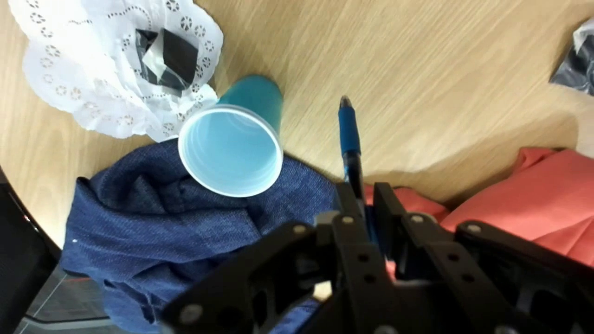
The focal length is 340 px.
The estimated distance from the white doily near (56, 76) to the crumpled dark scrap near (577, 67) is 572 millimeters.
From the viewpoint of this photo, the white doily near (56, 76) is 398 millimeters away.
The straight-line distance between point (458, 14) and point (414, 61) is 59 millimeters.
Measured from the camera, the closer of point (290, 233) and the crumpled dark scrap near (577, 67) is point (290, 233).
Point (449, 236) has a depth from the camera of 124 millimeters.
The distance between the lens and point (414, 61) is 372 millimeters.
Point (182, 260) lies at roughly 505 millimeters from the camera.
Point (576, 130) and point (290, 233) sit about 444 millimeters from each other.
